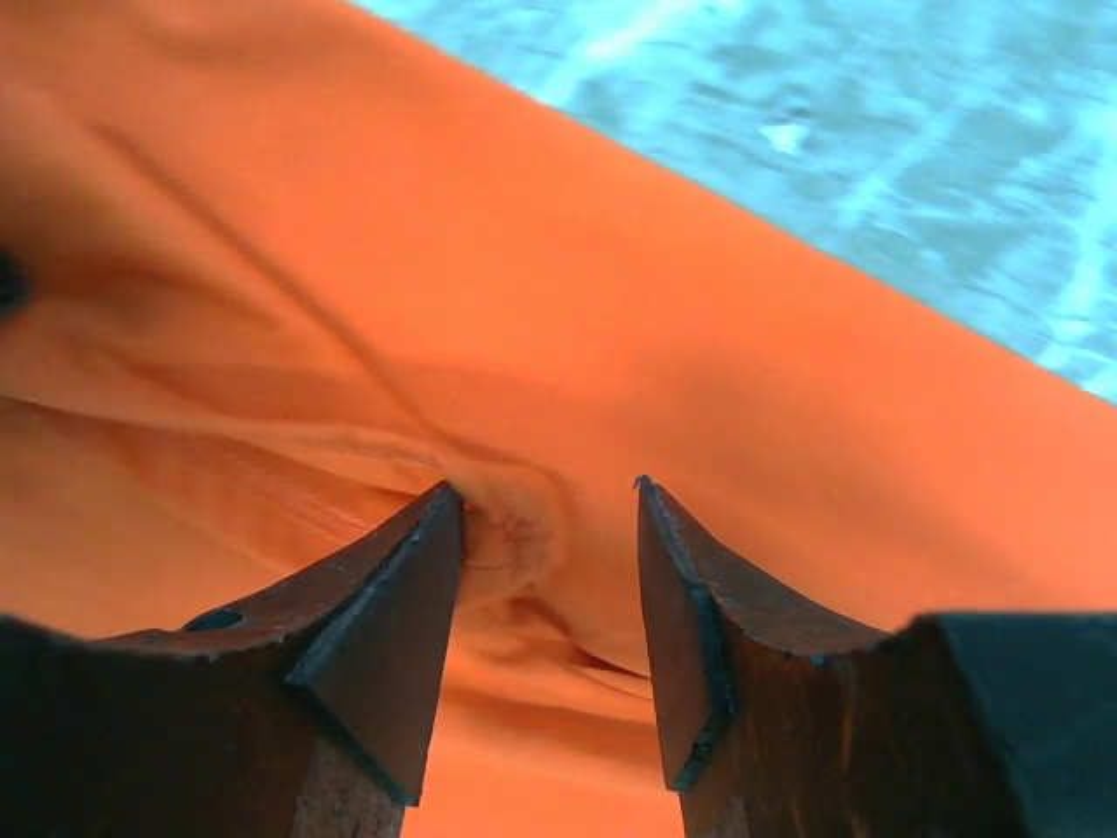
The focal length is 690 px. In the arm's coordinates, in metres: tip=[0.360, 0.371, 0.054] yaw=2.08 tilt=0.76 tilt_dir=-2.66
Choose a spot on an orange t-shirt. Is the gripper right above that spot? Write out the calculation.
Orange t-shirt: pixel (342, 278)
Where the gripper would land: (550, 474)
Offset right in the image ≈ -0.051 m
Offset up in the image ≈ 0.049 m
Image right, in the arm's axes = (cos(yaw), sin(yaw)) = (cos(2.08), sin(2.08)) = (-0.487, 0.873)
Image up, in the arm's axes = (-sin(yaw), cos(yaw)) = (-0.873, -0.487)
Move = offset right × image right + offset up × image up = -0.051 × (-0.487, 0.873) + 0.049 × (-0.873, -0.487) = (-0.018, -0.068) m
Goal = tip + move = (0.360, 0.371) + (-0.018, -0.068) = (0.342, 0.303) m
Length of the move = √((-0.018)² + (-0.068)²) = 0.070 m
Lined up (within 0.02 m)? 0.070 ≥ 0.02, so no
